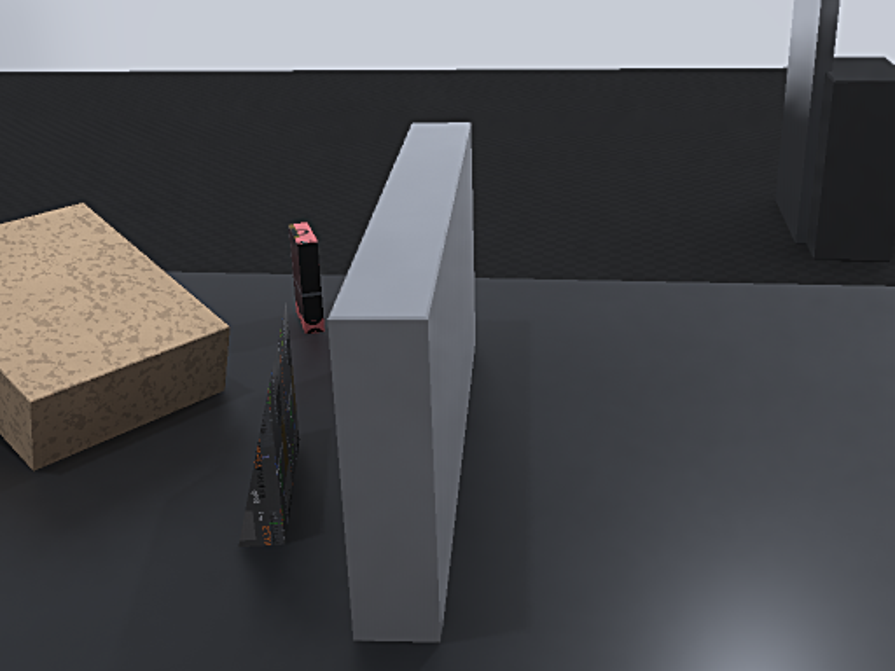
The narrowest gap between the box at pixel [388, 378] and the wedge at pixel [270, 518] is 3.6 cm.
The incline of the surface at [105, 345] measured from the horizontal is 17 deg.
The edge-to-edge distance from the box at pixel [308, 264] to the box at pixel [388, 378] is 5.7 cm.
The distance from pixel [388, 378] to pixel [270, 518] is 11.9 cm.
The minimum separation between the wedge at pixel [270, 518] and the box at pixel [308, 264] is 12.0 cm.
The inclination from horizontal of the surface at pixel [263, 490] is 90 deg.
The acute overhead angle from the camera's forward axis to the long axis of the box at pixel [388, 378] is 5 deg.
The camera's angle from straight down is 66 deg.
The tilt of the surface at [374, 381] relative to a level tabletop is 90 deg.
